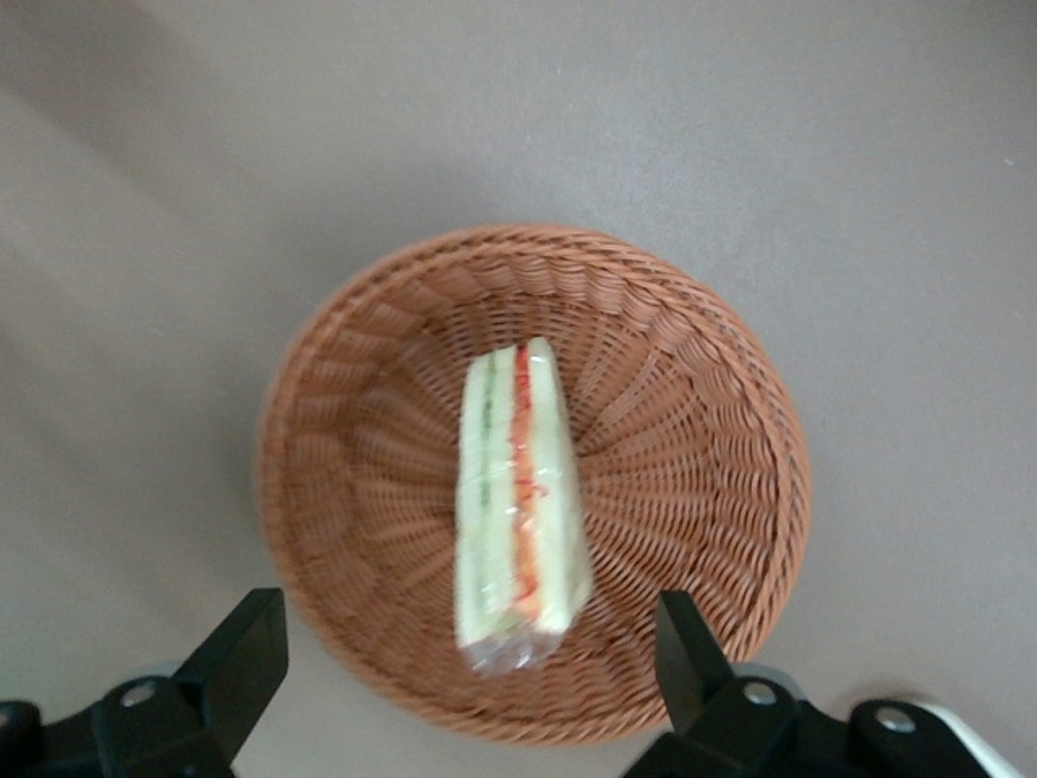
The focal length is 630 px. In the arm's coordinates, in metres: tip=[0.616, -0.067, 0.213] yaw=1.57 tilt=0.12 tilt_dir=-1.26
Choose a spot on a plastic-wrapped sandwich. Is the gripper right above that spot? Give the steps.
Plastic-wrapped sandwich: pixel (519, 501)
Where the gripper would land: (528, 452)
Error right in the image ~ -0.003 m
Error up in the image ~ -0.019 m
Image right, in the arm's axes = (cos(yaw), sin(yaw)) = (cos(1.57), sin(1.57)) = (0.001, 1.000)
Image up, in the arm's axes = (-sin(yaw), cos(yaw)) = (-1.000, 0.001)
Move = error right * image right + error up * image up = -0.003 * (0.001, 1.000) + (-0.019) * (-1.000, 0.001) = (0.019, -0.003) m
Target = tip + move = (0.616, -0.067) + (0.019, -0.003) = (0.635, -0.070) m
Length of the move = sqrt(0.019**2 + (-0.003)**2) = 0.019 m
Lined up (within 0.02 m)? 0.019 < 0.02, so yes
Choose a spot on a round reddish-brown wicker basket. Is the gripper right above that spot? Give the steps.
Round reddish-brown wicker basket: pixel (697, 420)
Where the gripper would land: (528, 452)
Error right in the image ~ 0.088 m
Error up in the image ~ 0.000 m
Image right, in the arm's axes = (cos(yaw), sin(yaw)) = (cos(1.57), sin(1.57)) = (0.001, 1.000)
Image up, in the arm's axes = (-sin(yaw), cos(yaw)) = (-1.000, 0.001)
Move = error right * image right + error up * image up = 0.088 * (0.001, 1.000) + 0.000 * (-1.000, 0.001) = (0.000, 0.088) m
Target = tip + move = (0.616, -0.067) + (0.000, 0.088) = (0.616, 0.021) m
Length of the move = sqrt(0.000**2 + 0.088**2) = 0.088 m
Lined up (within 0.02 m)? 0.088 >= 0.02, so no
